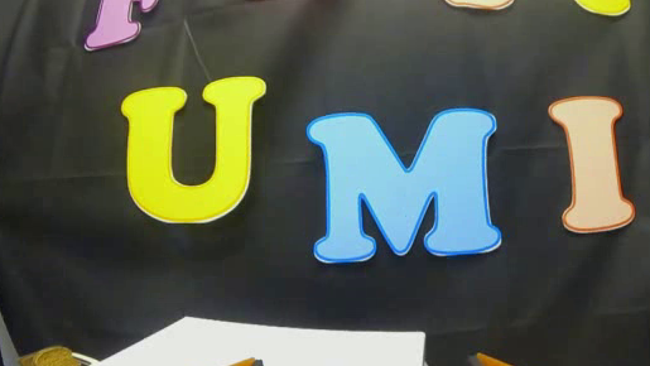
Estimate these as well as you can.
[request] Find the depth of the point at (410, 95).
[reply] 0.732m
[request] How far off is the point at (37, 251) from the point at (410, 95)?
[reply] 0.912m
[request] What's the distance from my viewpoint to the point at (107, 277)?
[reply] 0.778m
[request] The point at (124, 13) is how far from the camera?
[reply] 0.818m
